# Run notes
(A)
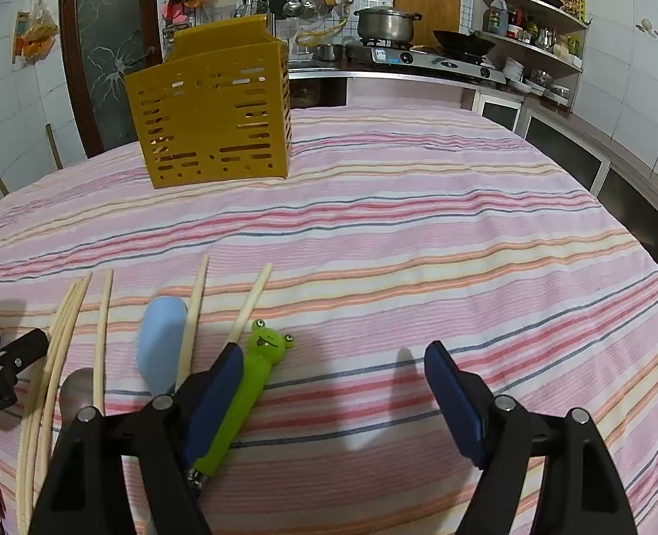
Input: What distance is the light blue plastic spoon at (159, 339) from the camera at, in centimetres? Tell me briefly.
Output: Looks like 13.3cm.
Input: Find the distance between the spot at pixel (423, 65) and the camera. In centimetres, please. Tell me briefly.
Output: About 90.7cm.
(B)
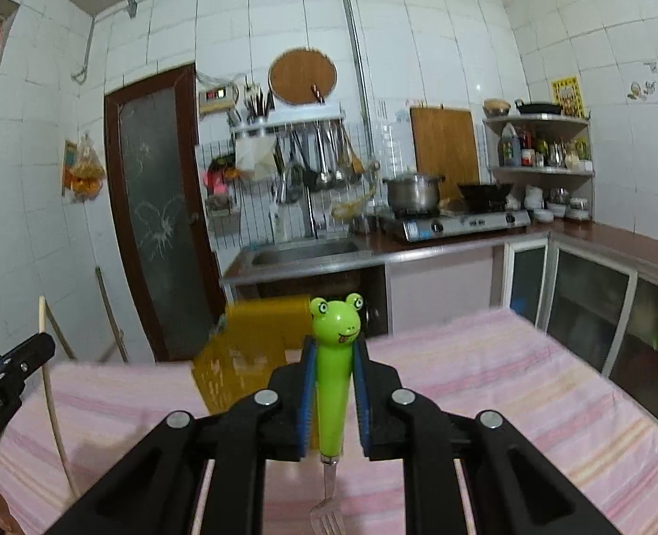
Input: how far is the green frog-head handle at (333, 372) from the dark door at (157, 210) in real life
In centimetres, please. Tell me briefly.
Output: They're about 172.3cm apart.
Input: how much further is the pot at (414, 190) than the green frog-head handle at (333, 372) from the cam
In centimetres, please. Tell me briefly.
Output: Something like 107.5cm.
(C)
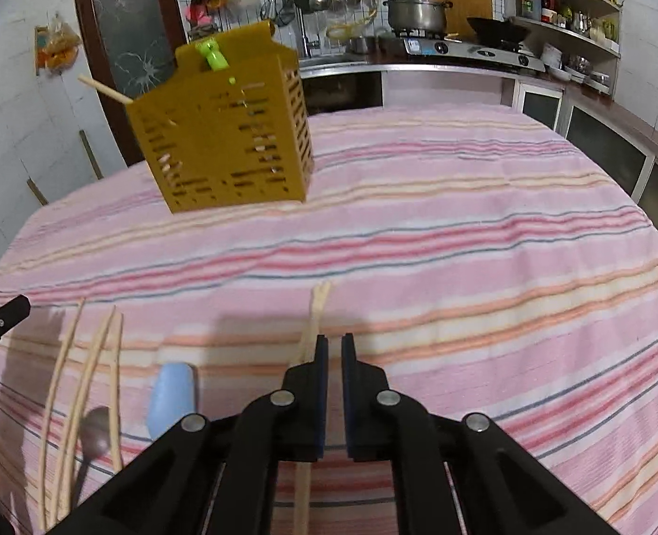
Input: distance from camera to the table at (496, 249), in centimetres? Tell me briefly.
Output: It's roughly 17.7cm from the lens.
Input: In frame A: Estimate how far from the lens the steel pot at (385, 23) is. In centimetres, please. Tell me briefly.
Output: 84.7cm from the camera.
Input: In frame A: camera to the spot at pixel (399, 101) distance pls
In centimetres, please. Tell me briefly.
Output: I'd say 100.1cm.
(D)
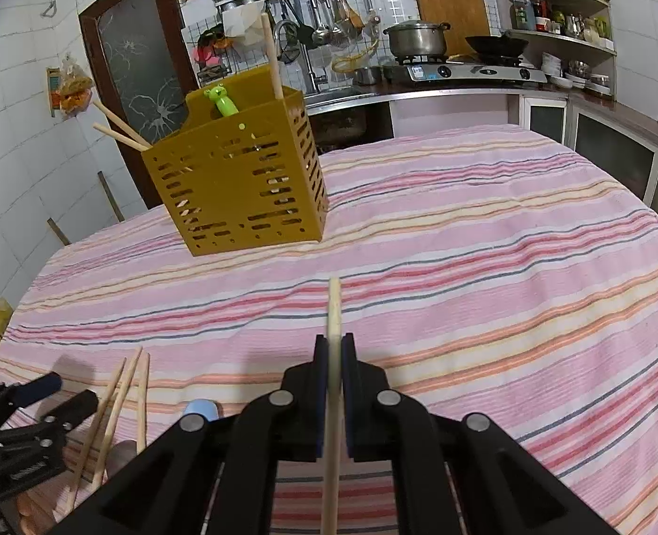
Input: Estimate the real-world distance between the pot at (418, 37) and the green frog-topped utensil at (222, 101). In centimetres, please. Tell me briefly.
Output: It comes to 105.3cm.
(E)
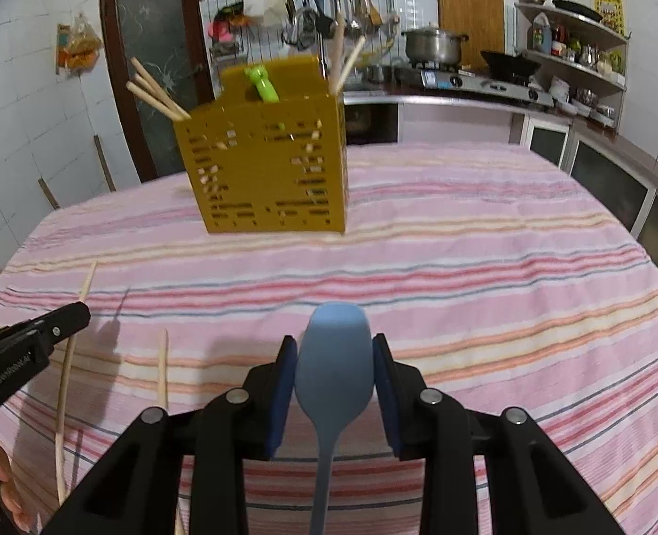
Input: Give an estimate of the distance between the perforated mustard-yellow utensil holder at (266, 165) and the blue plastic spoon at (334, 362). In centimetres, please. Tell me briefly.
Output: About 19.1cm.
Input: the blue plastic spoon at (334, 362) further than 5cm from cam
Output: Yes.
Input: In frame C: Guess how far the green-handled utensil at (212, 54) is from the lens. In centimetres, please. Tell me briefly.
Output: Looks like 20.1cm.
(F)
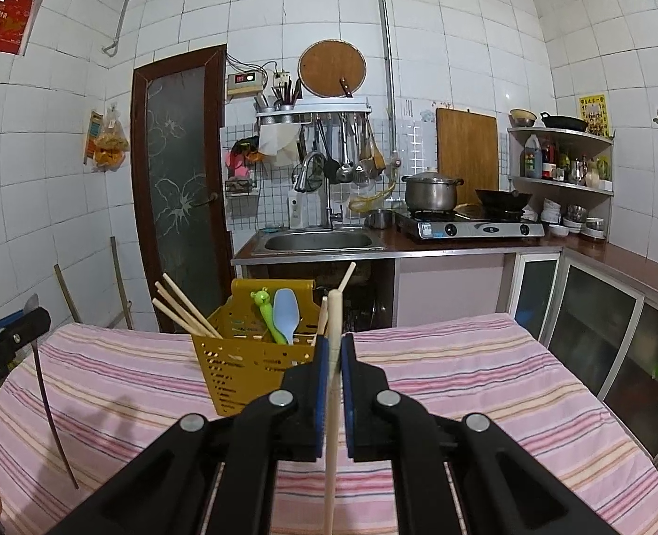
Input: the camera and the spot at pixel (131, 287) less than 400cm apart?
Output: Yes.
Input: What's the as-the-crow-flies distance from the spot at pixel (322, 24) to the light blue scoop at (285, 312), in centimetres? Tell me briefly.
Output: Just about 170.3cm.
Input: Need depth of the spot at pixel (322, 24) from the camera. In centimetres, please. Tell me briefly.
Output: About 123.1cm.
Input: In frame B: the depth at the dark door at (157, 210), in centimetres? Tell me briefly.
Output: That's 145.6cm.
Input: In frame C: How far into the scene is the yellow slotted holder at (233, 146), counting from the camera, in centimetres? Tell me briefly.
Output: Roughly 21.8cm from the viewpoint.
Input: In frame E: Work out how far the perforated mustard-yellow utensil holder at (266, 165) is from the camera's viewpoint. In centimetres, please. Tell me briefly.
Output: The perforated mustard-yellow utensil holder at (266, 165) sits about 23.9cm away.
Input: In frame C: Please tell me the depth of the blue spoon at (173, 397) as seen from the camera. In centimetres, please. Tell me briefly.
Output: Maybe 13.2cm.
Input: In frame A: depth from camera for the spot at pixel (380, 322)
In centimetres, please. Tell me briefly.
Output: It's roughly 15.0cm from the lens.
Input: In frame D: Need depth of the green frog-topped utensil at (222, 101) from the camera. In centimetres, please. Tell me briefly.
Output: Estimated at 23.9cm.
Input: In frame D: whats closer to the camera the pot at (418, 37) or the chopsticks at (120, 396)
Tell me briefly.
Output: The chopsticks is the nearer one.
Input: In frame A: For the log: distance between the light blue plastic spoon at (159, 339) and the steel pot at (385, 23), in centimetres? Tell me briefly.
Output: About 129.0cm, straight-line.
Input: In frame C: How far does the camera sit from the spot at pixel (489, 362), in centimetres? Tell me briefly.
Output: Roughly 12.9cm.
